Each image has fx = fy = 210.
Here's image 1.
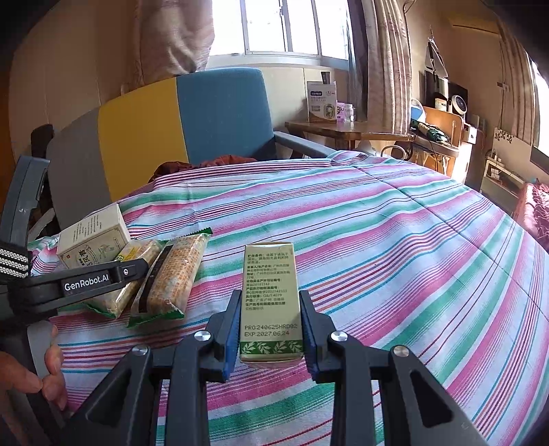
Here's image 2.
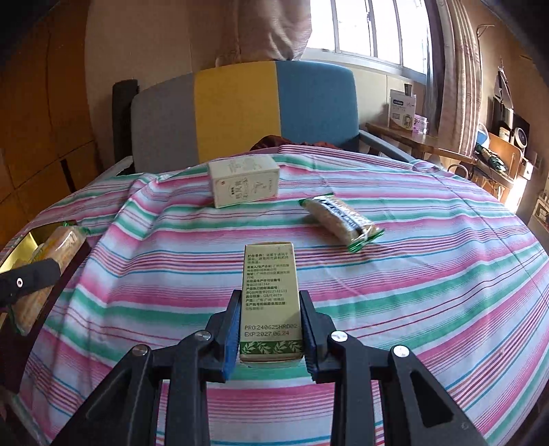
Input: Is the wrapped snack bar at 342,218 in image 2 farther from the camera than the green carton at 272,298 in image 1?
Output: yes
